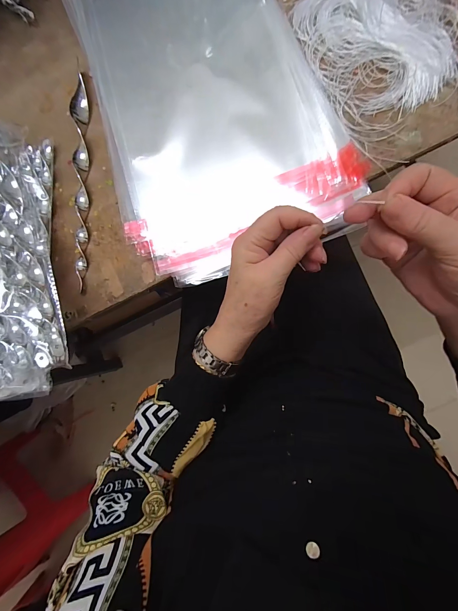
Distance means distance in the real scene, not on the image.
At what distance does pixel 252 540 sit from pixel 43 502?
110.3cm

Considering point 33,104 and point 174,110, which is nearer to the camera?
point 174,110

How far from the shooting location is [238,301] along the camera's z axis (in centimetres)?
24.3

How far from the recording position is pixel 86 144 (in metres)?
0.350

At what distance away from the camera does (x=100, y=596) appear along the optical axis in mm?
186

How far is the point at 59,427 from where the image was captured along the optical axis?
997 mm

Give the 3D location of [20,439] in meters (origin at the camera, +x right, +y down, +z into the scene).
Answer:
(-0.690, 0.444, 0.919)

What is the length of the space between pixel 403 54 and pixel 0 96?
50.3cm

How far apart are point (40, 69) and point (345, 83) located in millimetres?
401

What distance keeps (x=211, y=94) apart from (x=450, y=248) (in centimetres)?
30.9

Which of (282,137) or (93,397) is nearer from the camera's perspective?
(282,137)

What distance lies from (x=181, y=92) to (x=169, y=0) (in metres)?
0.137

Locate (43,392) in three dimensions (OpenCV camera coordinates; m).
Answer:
(-0.192, 0.090, 0.288)

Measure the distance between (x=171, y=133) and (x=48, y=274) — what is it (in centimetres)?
21.2

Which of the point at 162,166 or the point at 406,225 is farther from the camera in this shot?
the point at 162,166

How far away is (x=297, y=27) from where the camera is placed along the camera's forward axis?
0.332 m

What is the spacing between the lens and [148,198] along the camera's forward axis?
31.8cm

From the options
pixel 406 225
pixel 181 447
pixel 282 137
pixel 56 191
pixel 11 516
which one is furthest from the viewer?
pixel 11 516

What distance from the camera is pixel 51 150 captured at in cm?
34.9

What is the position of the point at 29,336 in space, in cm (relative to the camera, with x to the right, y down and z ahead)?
(-18.6, 2.8, 25.8)

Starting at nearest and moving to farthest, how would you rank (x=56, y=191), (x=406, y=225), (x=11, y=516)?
1. (x=406, y=225)
2. (x=56, y=191)
3. (x=11, y=516)

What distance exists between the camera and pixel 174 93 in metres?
0.334

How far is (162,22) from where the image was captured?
0.354 metres
